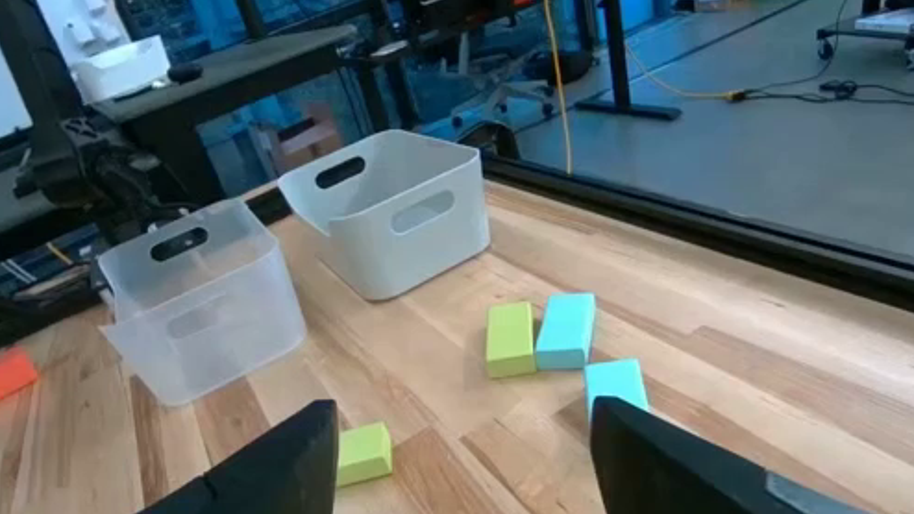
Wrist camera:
### Distance from the jaw tips to the green block at (511, 317) along the approach axis?
Options: 18 inches | 11 inches
11 inches

### How far in front of the end effector tip, along its axis, is the white bin at (406, 243)?
Options: 30 inches | 15 inches
15 inches

### is the gripper right of the white bin at (406, 243)
Options: No | Yes
Yes

### How far to the side of the end effector does the green block at (511, 317) lie?
Options: 2 inches to the right | 2 inches to the left
2 inches to the right

